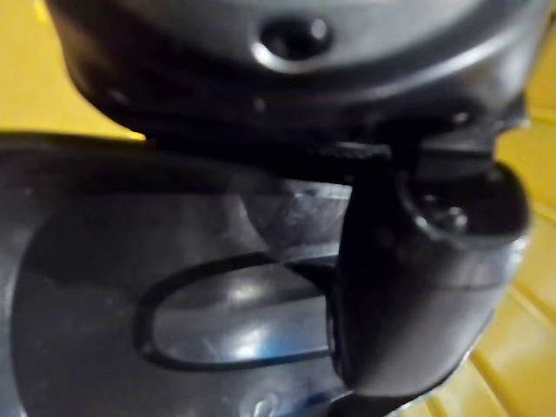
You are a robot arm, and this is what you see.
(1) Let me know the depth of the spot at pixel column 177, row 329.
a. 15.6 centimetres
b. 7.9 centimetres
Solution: b.
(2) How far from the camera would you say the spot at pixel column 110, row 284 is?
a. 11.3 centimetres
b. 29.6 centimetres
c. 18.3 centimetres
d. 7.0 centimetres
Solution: d.
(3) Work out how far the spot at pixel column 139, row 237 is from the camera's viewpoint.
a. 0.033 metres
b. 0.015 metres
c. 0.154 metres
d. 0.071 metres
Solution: d.
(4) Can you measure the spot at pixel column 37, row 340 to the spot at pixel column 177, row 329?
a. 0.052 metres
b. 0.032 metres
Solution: b.
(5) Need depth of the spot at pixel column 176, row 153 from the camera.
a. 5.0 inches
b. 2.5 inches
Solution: b.
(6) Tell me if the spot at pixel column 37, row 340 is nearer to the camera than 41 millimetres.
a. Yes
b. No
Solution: b.
